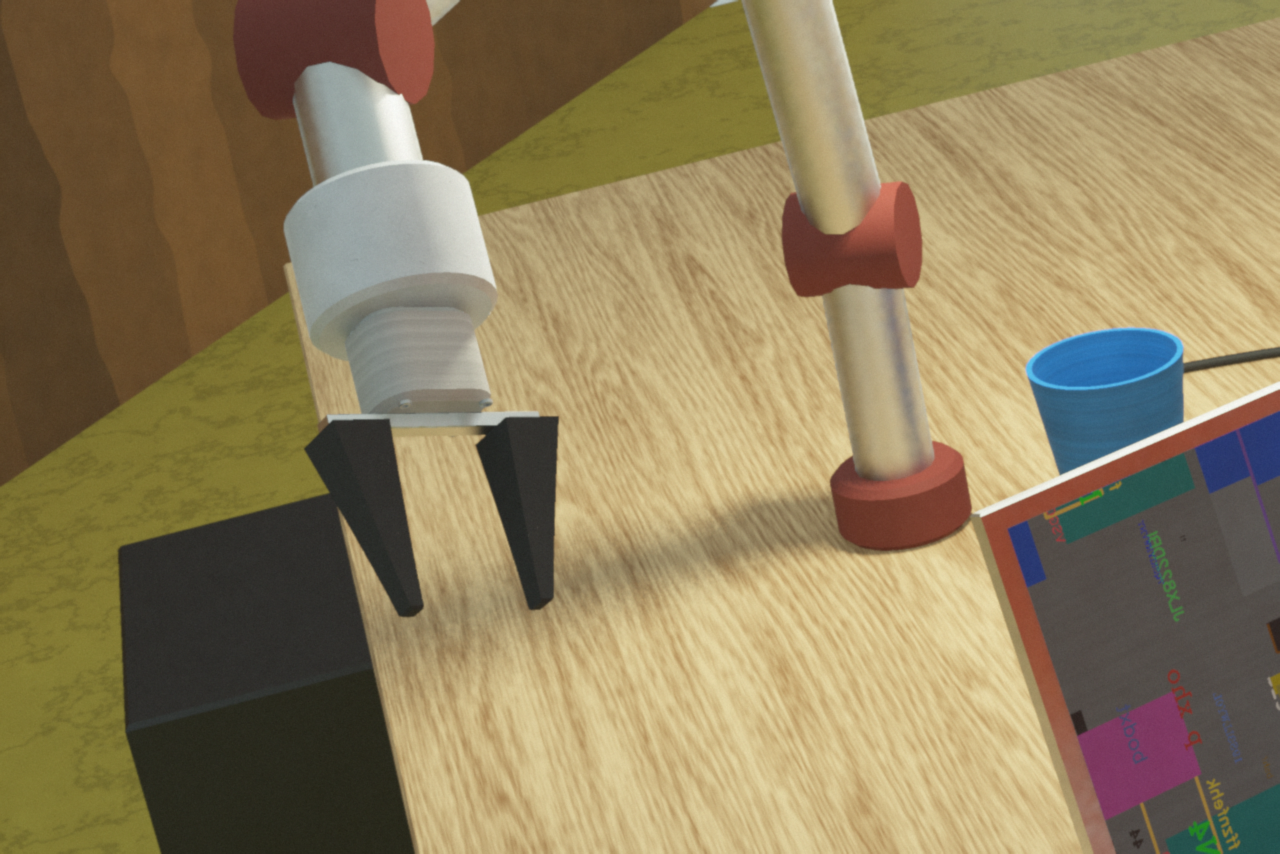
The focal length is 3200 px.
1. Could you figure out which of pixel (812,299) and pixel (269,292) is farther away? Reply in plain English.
Pixel (269,292) is further away.
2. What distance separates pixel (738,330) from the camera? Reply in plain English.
Pixel (738,330) sits about 2.02 m away.
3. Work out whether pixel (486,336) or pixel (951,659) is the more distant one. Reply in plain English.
My answer is pixel (486,336).
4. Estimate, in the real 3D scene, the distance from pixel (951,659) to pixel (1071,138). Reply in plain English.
Around 0.80 m, point to point.
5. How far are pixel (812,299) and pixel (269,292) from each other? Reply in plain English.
2.92 m or so.
